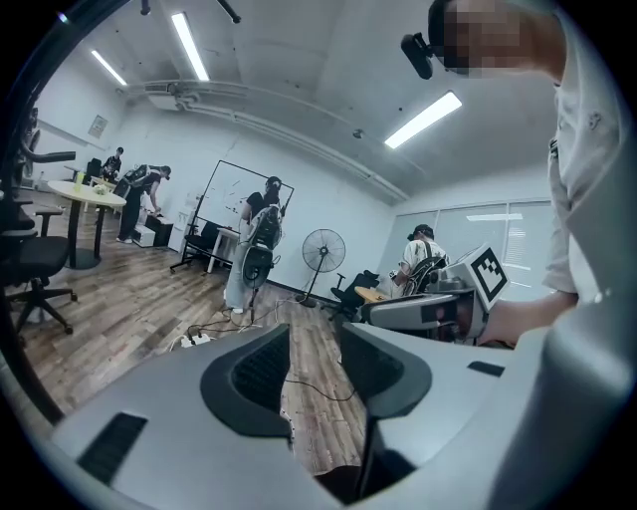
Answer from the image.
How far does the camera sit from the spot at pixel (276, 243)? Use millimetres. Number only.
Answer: 1550
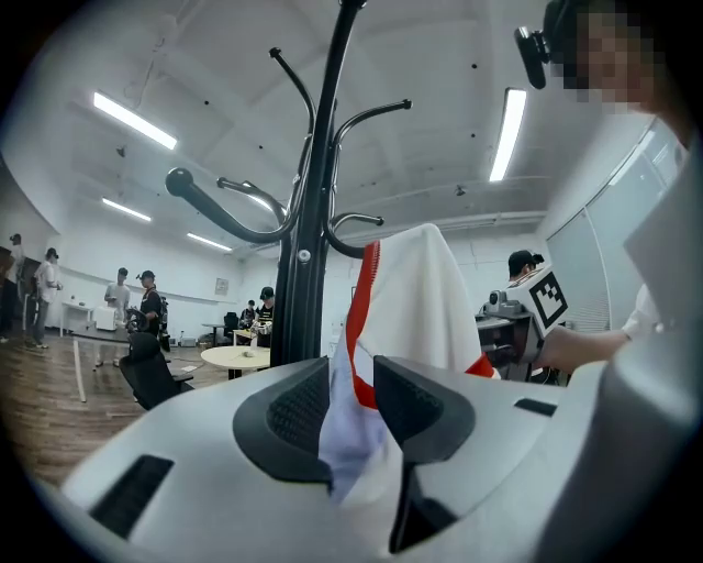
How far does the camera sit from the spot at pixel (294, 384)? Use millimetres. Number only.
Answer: 65
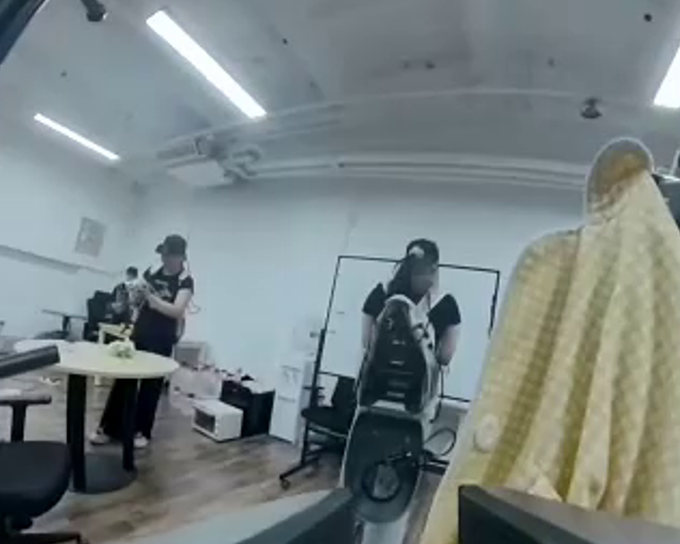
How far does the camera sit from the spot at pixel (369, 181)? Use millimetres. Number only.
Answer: 3692
